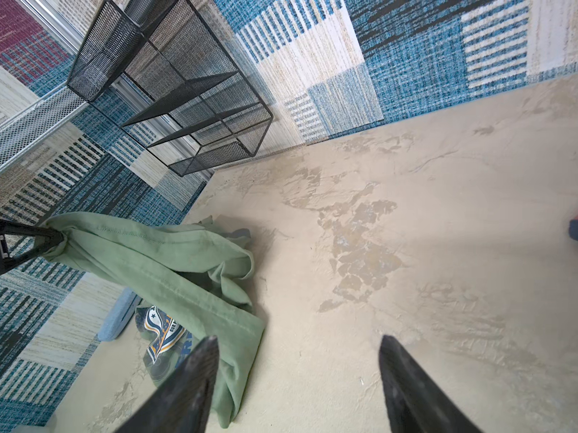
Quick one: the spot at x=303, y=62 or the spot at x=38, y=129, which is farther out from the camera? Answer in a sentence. The spot at x=38, y=129 is the more distant one.
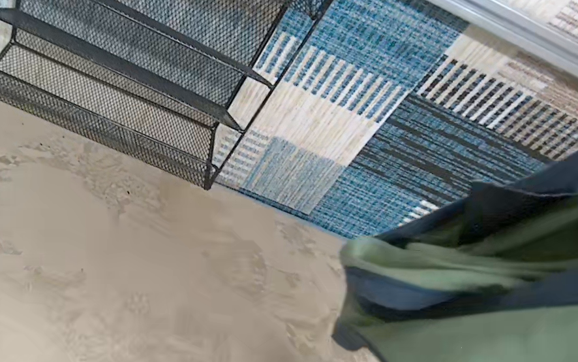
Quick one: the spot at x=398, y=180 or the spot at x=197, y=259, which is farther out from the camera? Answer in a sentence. The spot at x=398, y=180 is the more distant one.
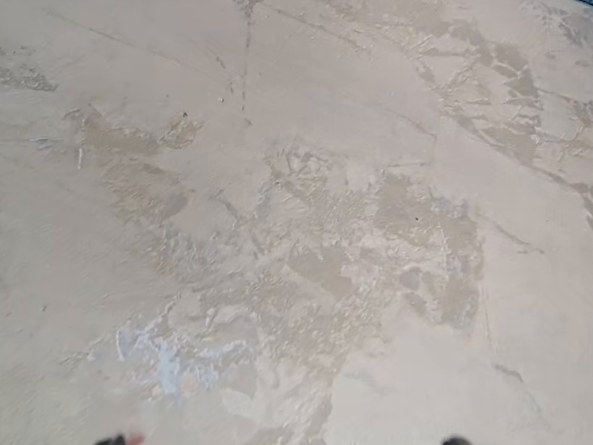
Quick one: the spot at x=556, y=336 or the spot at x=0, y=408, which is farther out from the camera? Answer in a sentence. The spot at x=556, y=336 is the more distant one.
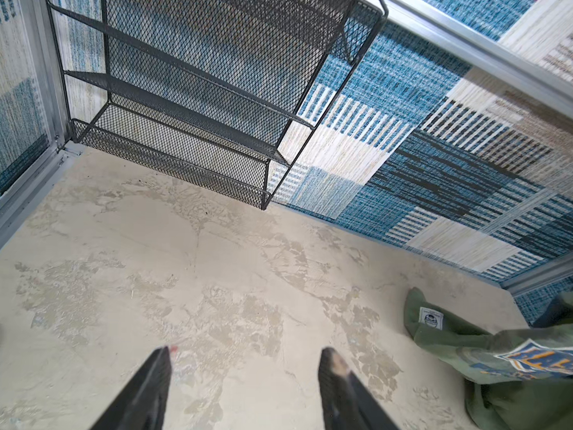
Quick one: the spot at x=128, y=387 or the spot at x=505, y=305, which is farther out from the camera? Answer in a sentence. The spot at x=505, y=305 is the more distant one.
